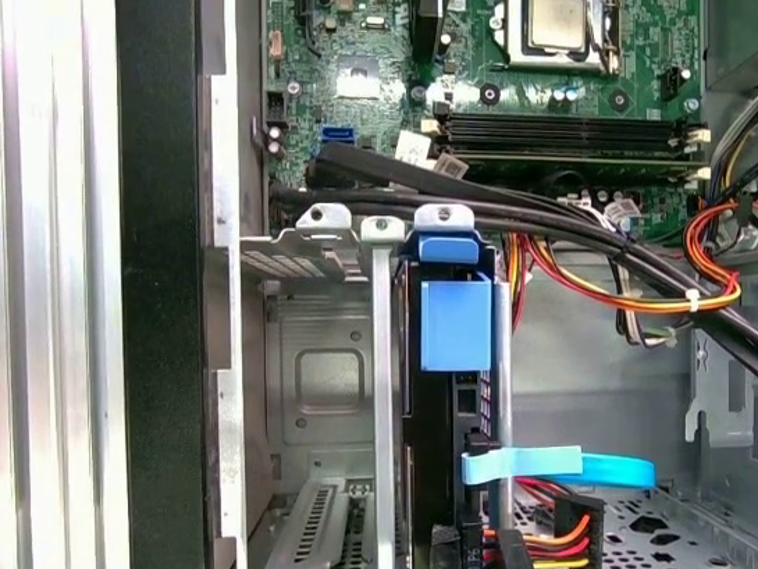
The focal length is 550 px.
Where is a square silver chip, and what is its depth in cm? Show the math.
Pixel: (558, 18)
Edge pixels: (530, 22), (586, 22)
Size in pixels = 586 - 530 = 56 px
Physical size ≈ 3.1 cm
Distance = focal length · physical size / size in pixels = 550 · 3.1 / 56 = 30.4 cm
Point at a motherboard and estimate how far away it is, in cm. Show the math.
Pixel: (561, 95)
Edge pixels: (266, 115), (697, 115)
Size in pixels = 697 - 266 = 431 px
Physical size ≈ 24.2 cm
Distance = focal length · physical size / size in pixels = 550 · 24.2 / 431 = 30.9 cm
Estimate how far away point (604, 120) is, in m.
0.304
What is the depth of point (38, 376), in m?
0.295
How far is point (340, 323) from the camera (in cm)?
30.8
